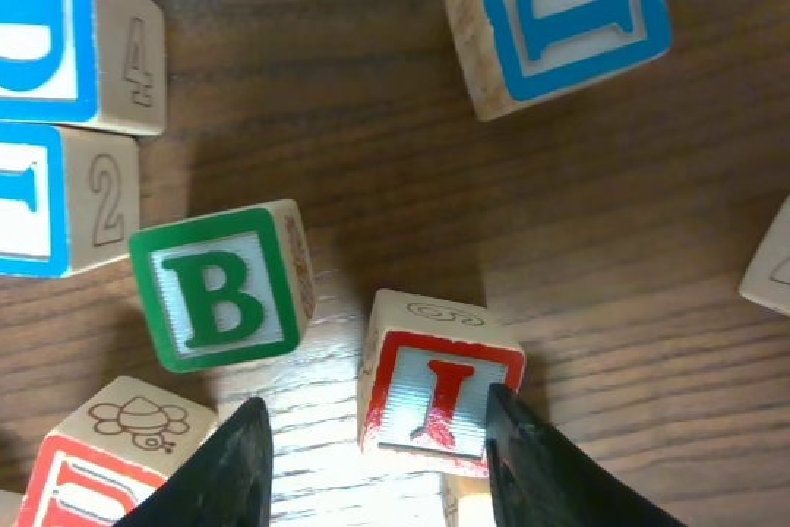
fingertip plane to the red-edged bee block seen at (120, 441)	8 mm
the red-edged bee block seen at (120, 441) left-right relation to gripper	left
